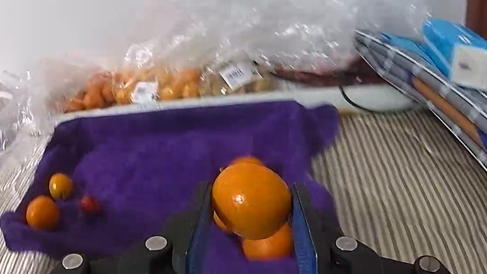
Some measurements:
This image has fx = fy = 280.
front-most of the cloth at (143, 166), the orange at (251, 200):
The orange
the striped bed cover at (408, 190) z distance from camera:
24.2 centimetres
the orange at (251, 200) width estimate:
3.2 centimetres
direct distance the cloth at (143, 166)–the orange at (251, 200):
26.0 centimetres
